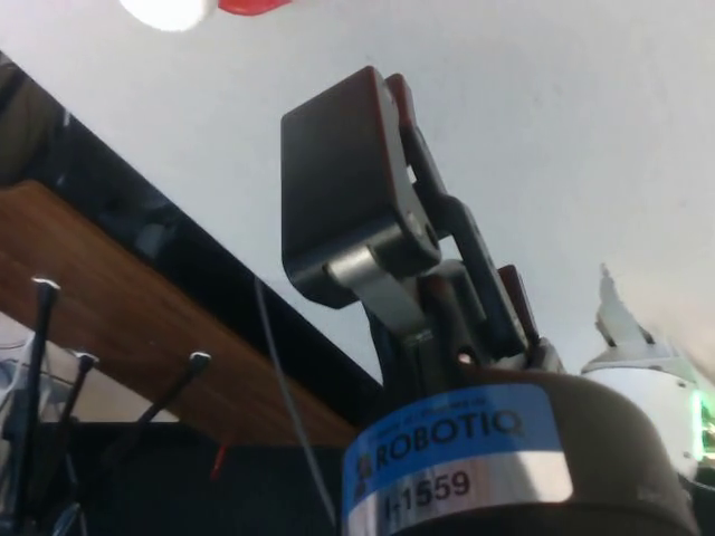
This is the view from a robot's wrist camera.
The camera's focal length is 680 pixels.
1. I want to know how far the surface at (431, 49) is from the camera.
47.9 centimetres
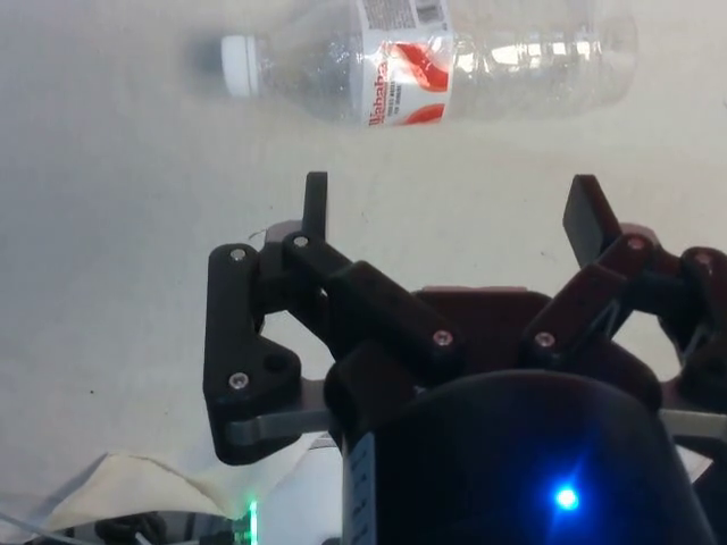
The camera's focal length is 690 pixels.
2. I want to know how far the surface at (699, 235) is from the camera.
56.3 centimetres
